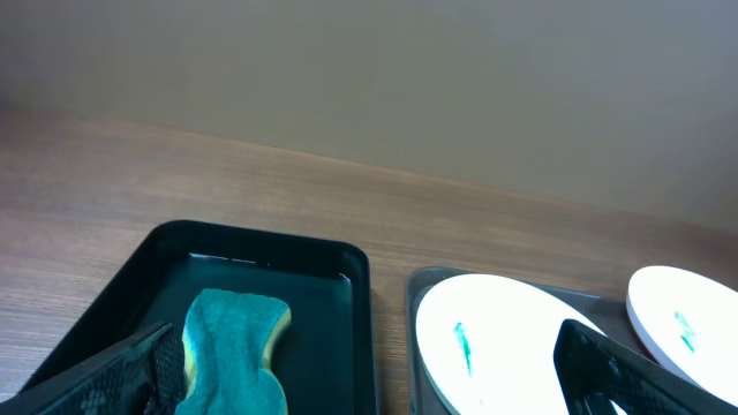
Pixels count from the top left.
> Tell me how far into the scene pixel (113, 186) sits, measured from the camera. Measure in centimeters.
about 42.4 centimeters
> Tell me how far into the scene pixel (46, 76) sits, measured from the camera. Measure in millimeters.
about 541 millimeters
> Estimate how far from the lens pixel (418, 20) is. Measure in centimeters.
about 50.9 centimeters
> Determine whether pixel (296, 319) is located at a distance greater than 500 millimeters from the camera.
no
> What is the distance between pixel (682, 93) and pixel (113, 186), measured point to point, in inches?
about 31.5 inches
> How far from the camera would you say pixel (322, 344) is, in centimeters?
about 29.3 centimeters
